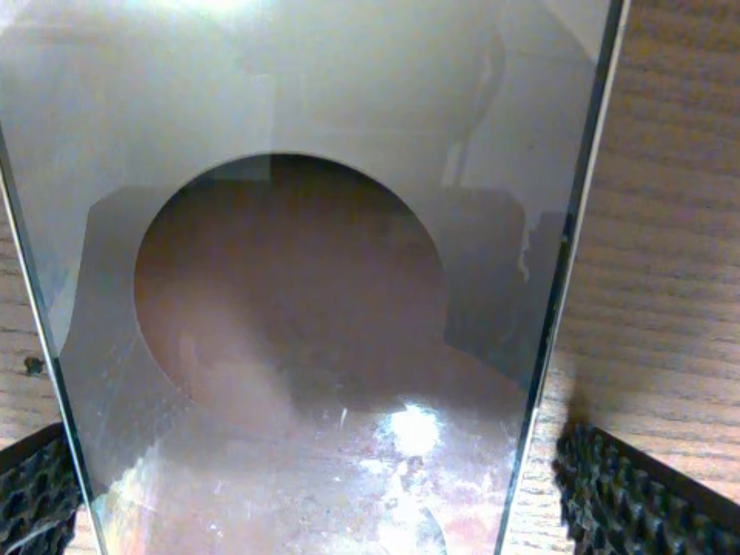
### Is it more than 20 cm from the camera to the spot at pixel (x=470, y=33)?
nope

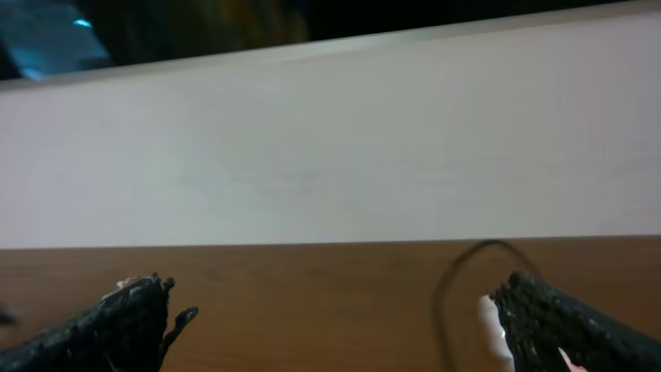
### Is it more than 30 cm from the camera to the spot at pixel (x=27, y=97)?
yep

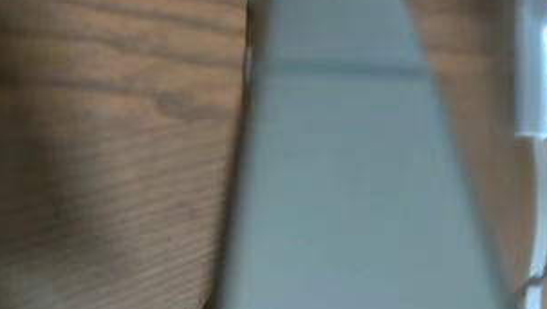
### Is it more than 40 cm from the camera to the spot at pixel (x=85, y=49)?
nope

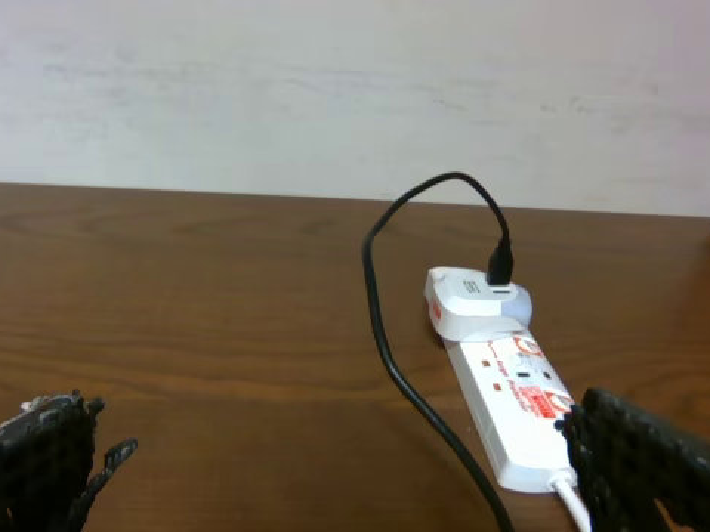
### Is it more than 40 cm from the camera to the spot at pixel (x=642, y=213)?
yep

